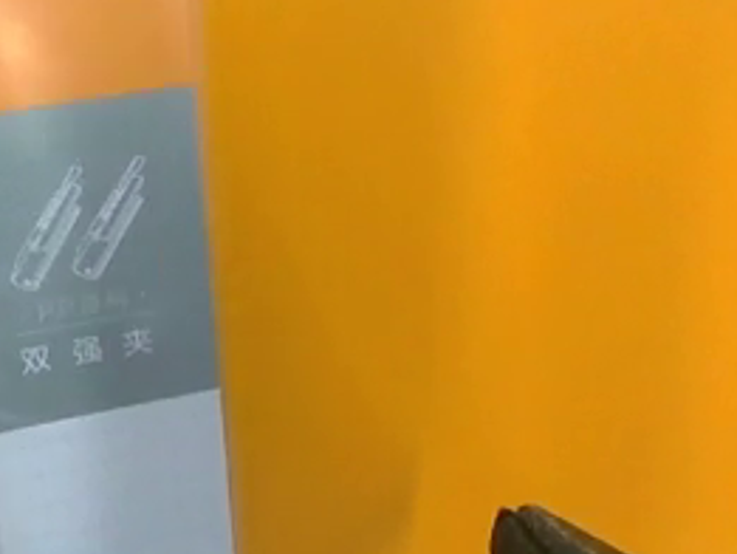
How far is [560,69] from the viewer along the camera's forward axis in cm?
18.1

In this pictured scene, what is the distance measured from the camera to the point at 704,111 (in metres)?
0.189

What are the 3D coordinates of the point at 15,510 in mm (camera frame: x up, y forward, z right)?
(-33, 152, -50)

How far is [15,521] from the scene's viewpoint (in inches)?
5.98

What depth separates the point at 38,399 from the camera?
0.149 meters

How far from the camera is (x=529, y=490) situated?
188 mm

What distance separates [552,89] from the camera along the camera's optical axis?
18.1 centimetres

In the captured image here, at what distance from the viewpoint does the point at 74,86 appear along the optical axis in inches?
5.60

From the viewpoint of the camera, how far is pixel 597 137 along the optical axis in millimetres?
185

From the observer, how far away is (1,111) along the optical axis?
13.8 centimetres
